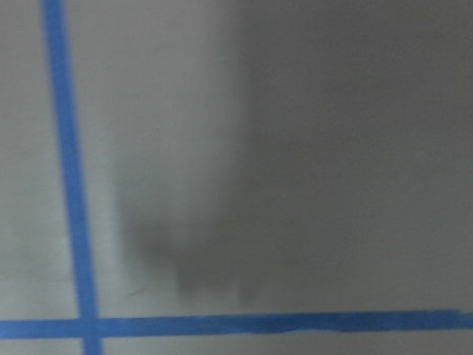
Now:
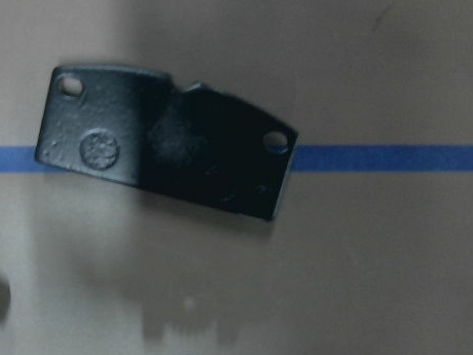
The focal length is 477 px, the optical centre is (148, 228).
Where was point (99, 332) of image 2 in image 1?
out of view
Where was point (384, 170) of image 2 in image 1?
out of view
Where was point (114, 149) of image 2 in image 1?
out of view
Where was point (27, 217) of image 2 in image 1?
out of view
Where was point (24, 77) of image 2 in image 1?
out of view
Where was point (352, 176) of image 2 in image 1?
out of view
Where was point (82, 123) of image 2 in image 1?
out of view
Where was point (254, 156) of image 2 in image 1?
out of view
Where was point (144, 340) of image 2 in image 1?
out of view
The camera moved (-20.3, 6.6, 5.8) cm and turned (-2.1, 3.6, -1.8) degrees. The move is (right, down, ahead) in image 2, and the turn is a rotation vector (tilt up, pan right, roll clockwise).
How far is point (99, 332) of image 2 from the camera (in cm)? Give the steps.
In image 1: out of view, so can't triangulate
Depth by eye ≈ 19.2 cm
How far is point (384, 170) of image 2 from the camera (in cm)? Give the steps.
In image 1: out of view, so can't triangulate
Depth by eye ≈ 18.0 cm
